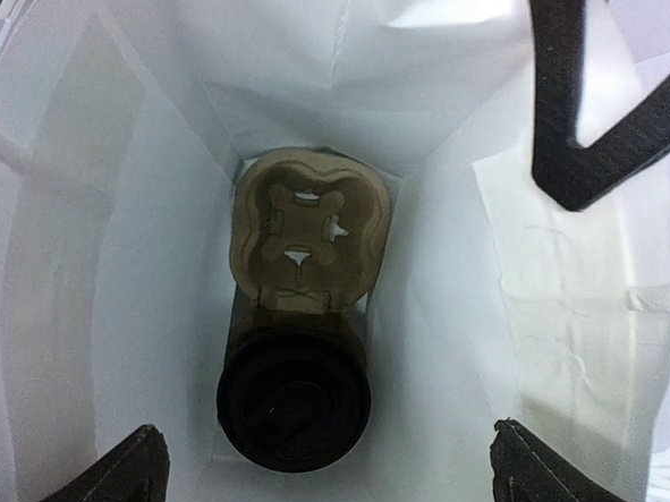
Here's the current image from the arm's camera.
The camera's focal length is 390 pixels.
measured fingertip distance to the upright coffee cup at pixel (294, 408) (inches) = 5.1
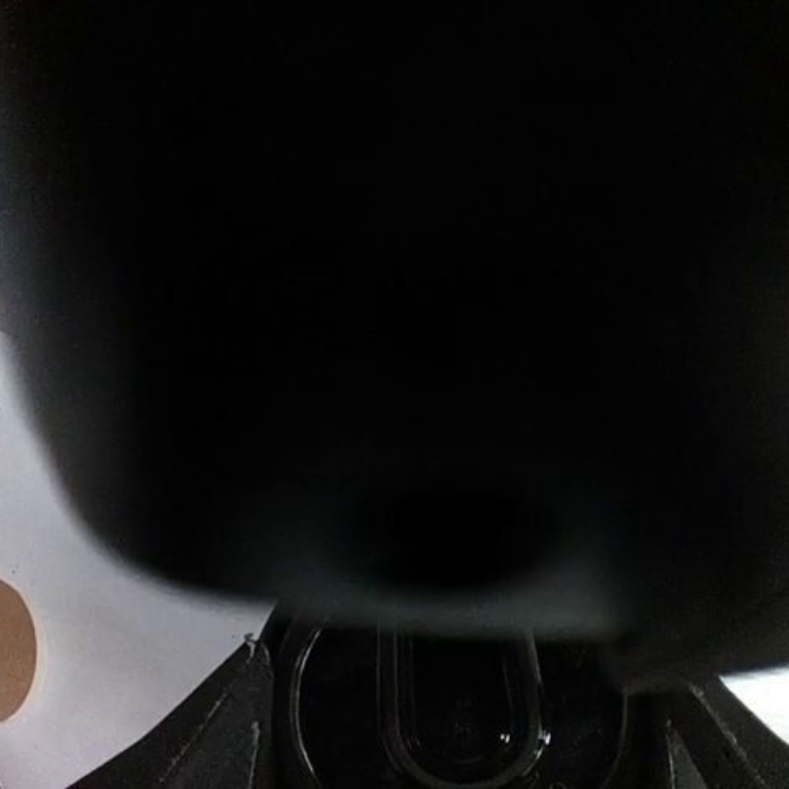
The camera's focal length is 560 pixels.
measured fingertip distance to the lid at pixel (449, 707) (inches) = 0.3
